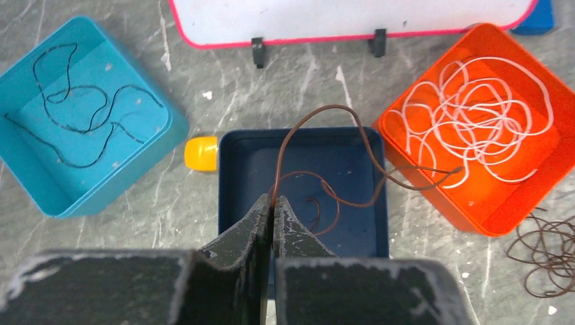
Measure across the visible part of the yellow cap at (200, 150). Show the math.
Physical span ≈ 4.2 cm
Edges: (200, 137), (200, 170)
Span in the image = 170 − 137 = 33 px
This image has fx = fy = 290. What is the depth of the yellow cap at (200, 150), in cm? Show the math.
Depth = focal length × physical span / span in the image = 290 × 4.2 / 33 = 36.9 cm
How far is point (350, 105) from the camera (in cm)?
38.4
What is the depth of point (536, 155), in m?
0.365
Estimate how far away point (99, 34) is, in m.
0.386
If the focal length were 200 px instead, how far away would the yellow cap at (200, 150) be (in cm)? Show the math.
Depth = focal length × physical span / span in the image = 200 × 4.2 / 33 = 25.5 cm
